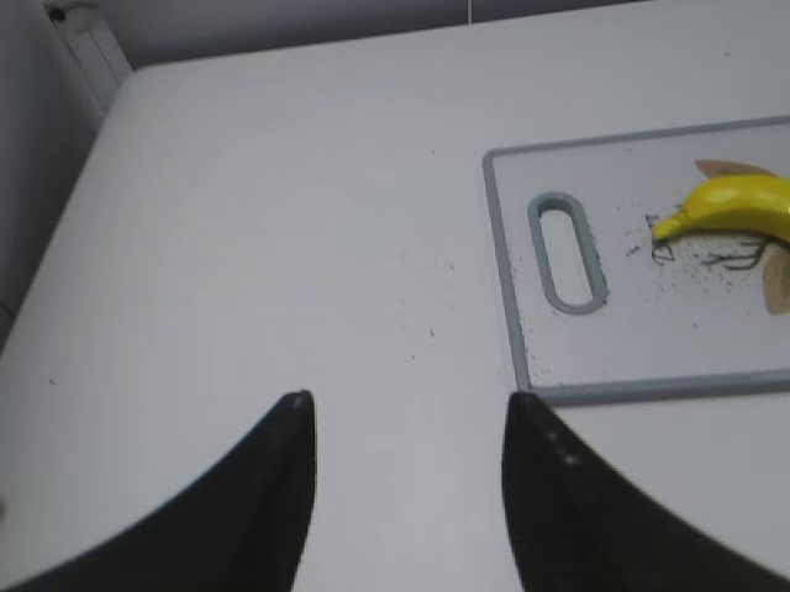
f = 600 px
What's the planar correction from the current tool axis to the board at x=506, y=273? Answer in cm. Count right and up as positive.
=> (7.2, -7.4)
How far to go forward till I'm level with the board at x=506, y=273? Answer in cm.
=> 30.0
